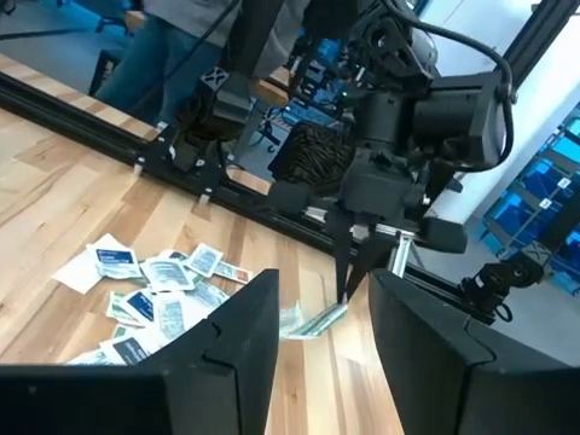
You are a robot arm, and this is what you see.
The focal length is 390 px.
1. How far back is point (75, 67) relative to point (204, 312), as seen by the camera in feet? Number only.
8.8
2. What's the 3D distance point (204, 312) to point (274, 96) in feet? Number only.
4.9
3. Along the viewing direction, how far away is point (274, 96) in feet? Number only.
5.7
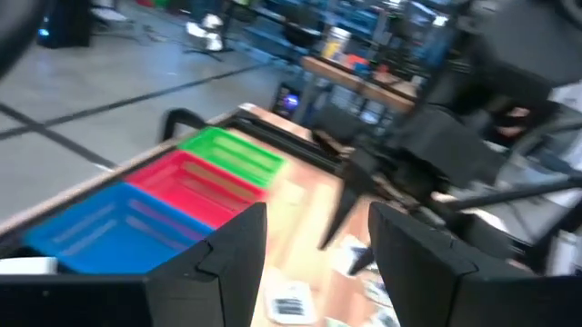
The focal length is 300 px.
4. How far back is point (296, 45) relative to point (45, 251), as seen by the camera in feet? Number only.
12.7
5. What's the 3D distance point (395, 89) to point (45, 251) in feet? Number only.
6.5
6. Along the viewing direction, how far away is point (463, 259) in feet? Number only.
0.2
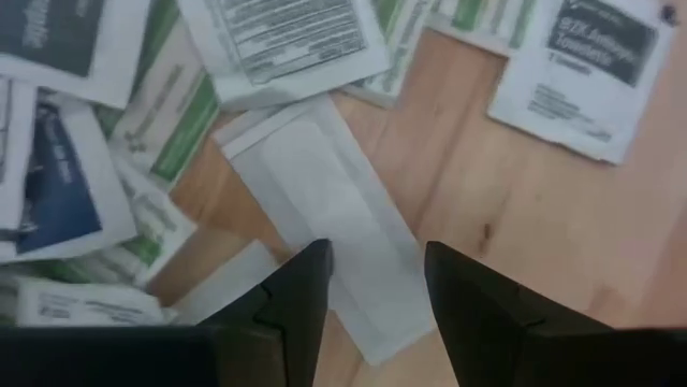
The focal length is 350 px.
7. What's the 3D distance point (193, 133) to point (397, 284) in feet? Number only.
0.2
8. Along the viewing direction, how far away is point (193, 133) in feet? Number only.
0.3
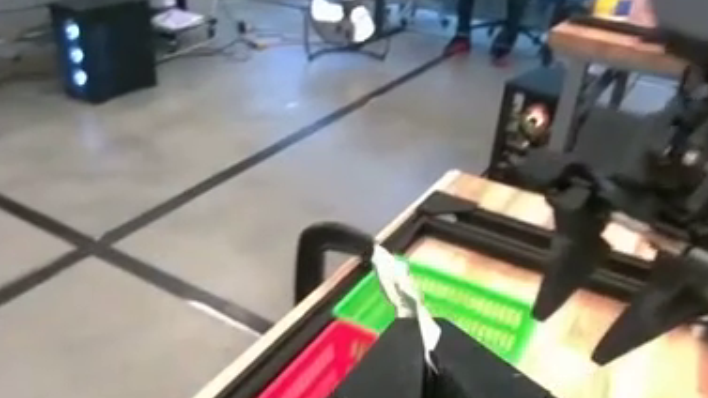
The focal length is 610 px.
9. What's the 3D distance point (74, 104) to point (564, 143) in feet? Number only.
8.5
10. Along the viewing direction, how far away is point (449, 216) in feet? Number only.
2.4
